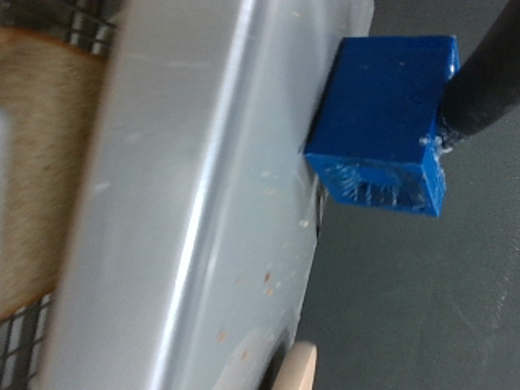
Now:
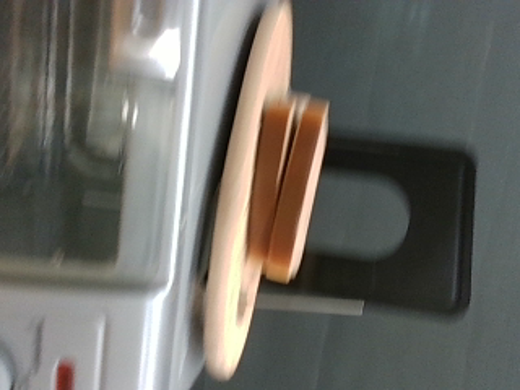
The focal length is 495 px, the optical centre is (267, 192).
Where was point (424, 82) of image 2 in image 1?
[494, 327]
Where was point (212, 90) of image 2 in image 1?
out of view
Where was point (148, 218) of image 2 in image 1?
out of view
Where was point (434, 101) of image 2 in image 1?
[505, 354]
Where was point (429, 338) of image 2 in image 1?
out of view
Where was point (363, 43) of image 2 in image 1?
[418, 263]
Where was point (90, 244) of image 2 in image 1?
out of view
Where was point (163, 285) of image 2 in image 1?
out of view
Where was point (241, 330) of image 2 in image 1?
out of view
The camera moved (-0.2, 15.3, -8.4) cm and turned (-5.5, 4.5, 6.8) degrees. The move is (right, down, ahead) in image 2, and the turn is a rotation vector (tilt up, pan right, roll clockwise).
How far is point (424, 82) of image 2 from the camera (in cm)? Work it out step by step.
Same point in image 1: (494, 327)
Lens distortion: small
With the camera's turn undone = (494, 327) rotated by (5.5, -4.5, -6.8) degrees = (456, 250)
Shift in y = 250 - 82 = 168 px
Pixels from centre = 250 - 192 = 58 px
Depth = (focal length × move down - pixels from centre × move ahead) / shift = (495 × 15.3 - 58 × (-8.4)) / 168 = (7573.5 - (-487.2)) / 168 = 8060.7 / 168 = 48.0 cm
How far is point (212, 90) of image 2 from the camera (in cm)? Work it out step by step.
Same point in image 1: out of view, so can't triangulate
Estimated depth ≈ 22.2 cm
